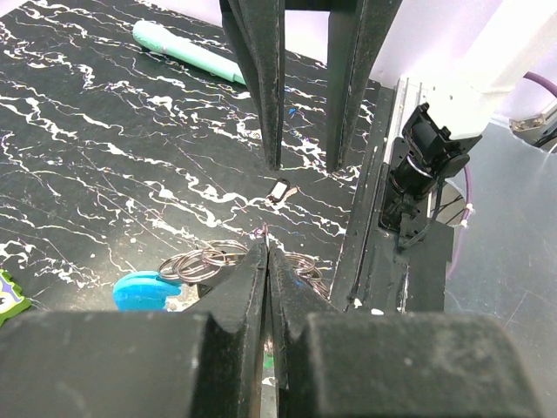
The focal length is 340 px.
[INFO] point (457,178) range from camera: 587 millimeters
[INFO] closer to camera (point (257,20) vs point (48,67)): point (257,20)
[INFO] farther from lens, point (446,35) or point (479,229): point (446,35)
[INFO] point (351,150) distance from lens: 578 millimeters
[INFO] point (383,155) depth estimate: 593 millimeters
